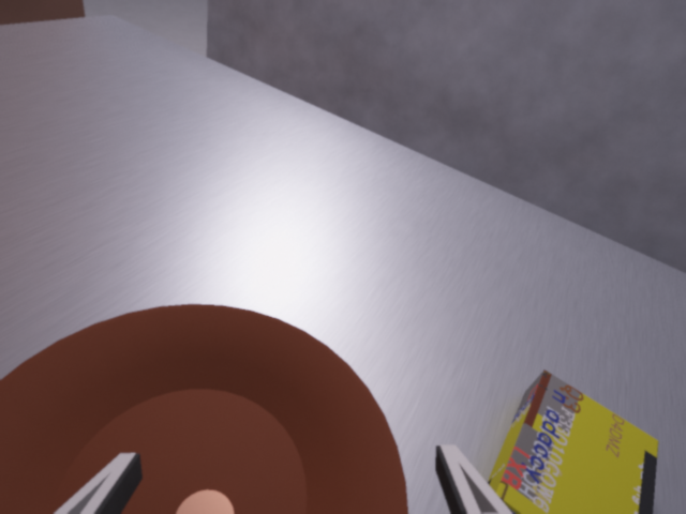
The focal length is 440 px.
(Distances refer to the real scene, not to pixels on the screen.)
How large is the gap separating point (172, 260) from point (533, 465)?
19.8cm

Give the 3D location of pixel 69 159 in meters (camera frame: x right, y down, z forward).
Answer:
(-0.180, -0.064, 0.289)

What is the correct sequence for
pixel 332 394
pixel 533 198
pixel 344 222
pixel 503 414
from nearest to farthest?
1. pixel 332 394
2. pixel 503 414
3. pixel 344 222
4. pixel 533 198

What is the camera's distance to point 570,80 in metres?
0.474

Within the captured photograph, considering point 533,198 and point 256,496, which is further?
point 533,198

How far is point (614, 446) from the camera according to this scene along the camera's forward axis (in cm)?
18.6

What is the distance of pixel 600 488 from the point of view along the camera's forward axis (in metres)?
0.170

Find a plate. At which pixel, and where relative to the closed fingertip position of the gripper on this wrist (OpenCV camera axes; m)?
[197,418], offset (-0.041, 0.001, 0.039)

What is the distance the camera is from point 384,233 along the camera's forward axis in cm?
30.3

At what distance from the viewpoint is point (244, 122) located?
0.383 meters

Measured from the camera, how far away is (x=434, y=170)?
0.393 meters

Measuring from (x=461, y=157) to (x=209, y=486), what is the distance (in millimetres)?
509

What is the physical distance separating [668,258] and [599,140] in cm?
16.3

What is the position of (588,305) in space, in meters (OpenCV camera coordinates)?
(0.164, 0.032, 0.293)

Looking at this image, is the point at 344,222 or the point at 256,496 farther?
the point at 344,222

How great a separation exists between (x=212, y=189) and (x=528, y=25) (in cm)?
38.8

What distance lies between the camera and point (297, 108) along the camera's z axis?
430 millimetres

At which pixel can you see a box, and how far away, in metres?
[572, 456], 0.178 metres

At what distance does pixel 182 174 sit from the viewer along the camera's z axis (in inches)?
11.97
